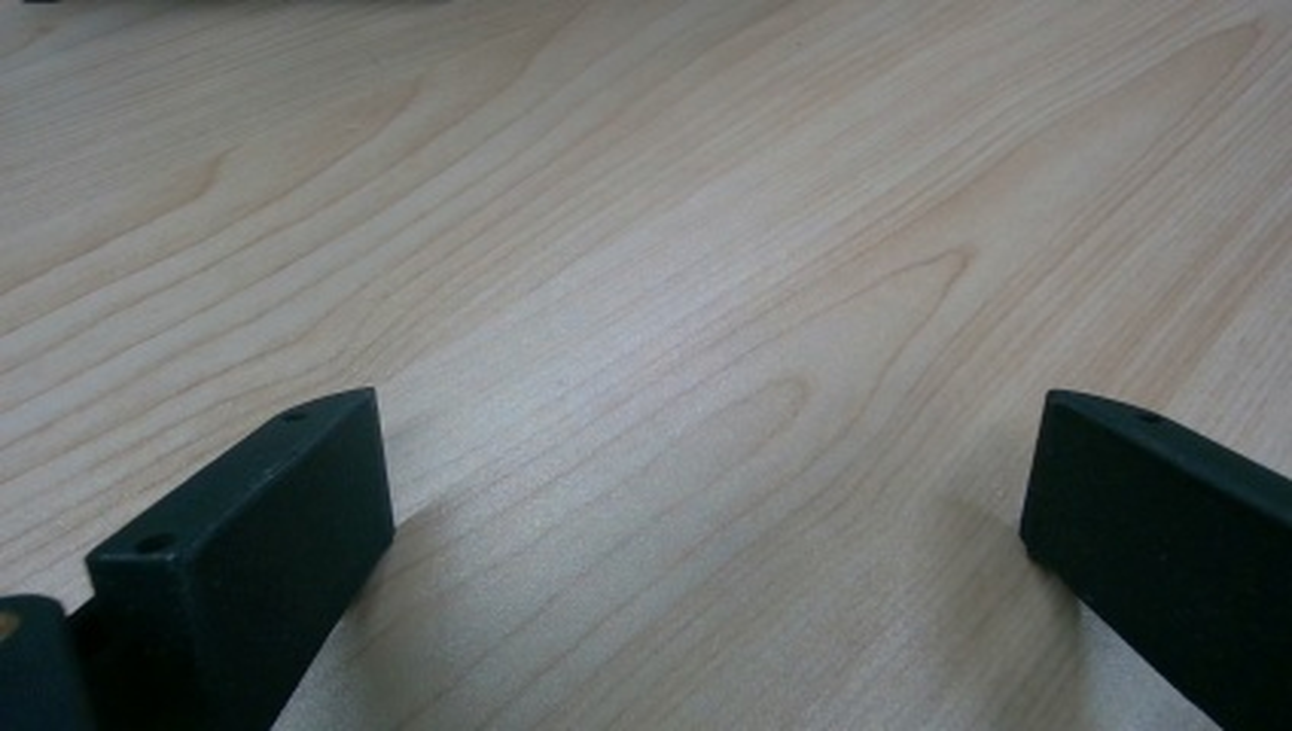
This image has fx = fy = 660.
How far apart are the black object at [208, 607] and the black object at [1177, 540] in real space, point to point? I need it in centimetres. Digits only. 10.2
